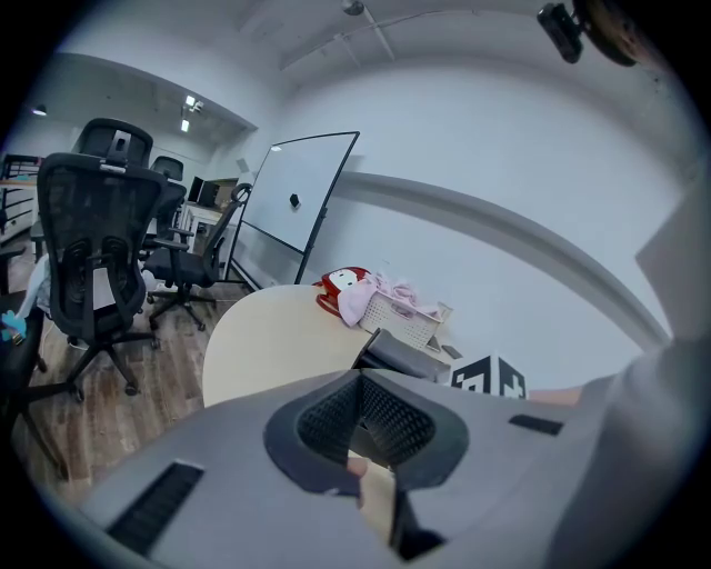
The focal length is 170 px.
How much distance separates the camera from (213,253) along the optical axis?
3.353 ft

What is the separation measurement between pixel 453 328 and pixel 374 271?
23.34 inches

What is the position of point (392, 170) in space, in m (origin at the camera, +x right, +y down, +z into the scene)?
(0.217, -0.697, 0.900)

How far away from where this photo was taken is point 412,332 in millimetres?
484

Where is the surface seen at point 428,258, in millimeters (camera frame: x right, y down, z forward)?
(413, -150, 926)

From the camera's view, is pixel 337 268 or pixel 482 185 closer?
pixel 482 185

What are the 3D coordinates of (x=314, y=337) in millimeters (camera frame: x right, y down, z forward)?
(-106, 133, 401)

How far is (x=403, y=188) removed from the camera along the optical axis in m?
0.97

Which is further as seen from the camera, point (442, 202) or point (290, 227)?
point (290, 227)

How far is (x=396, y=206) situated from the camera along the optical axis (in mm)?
1023

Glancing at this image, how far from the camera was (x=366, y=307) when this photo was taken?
20.57 inches

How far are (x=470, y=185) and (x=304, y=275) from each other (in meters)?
1.34

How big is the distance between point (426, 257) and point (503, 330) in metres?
0.60

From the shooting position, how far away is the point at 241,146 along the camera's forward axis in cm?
200.6

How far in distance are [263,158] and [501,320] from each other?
9.852 ft

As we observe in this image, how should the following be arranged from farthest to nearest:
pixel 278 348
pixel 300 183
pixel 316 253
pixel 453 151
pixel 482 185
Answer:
pixel 316 253 → pixel 300 183 → pixel 453 151 → pixel 482 185 → pixel 278 348

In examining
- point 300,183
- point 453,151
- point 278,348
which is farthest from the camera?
point 300,183

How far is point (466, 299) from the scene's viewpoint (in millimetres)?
817

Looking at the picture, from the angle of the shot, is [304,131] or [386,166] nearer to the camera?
[386,166]

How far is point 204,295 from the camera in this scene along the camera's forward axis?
1.29m

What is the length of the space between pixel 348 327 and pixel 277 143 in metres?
1.96

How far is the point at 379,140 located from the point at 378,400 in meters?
1.38

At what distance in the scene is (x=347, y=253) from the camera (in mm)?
1208
